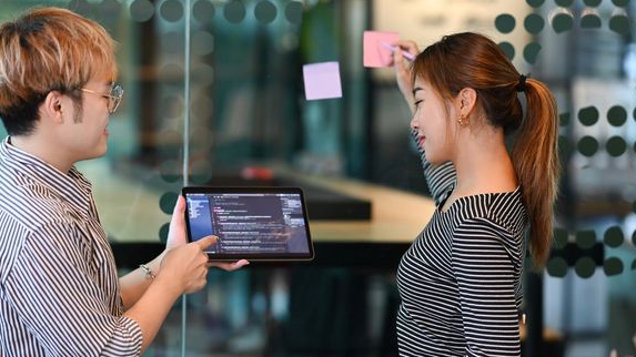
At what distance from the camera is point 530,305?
3325mm

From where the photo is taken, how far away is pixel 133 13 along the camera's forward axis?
2810 mm

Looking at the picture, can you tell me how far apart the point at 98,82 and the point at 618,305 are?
209 centimetres

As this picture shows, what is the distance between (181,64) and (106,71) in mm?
1117

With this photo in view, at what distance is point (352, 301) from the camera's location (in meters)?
3.98

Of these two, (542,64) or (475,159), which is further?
(542,64)

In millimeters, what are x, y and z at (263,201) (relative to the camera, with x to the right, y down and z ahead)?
(-106, 44, 2151)

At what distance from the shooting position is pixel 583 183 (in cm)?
561

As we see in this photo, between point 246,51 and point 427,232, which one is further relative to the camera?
point 246,51

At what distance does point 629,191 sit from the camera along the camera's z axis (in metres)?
3.23

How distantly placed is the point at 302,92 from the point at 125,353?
1.82 meters

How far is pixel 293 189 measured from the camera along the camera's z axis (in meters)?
2.18

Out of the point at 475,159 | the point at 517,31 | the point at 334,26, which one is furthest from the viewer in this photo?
the point at 334,26

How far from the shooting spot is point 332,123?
6671mm

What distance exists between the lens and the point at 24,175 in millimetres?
1730

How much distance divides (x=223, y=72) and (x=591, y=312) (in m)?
4.29

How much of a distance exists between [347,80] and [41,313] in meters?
4.61

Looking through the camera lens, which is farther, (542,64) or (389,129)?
(389,129)

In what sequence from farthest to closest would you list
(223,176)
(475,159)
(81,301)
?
(223,176) > (475,159) > (81,301)

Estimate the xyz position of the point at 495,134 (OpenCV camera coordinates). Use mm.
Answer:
(324, -80, 2015)

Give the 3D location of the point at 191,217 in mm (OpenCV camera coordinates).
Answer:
(-240, 75, 2096)

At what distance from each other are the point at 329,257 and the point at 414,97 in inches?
37.8

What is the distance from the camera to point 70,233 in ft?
5.48
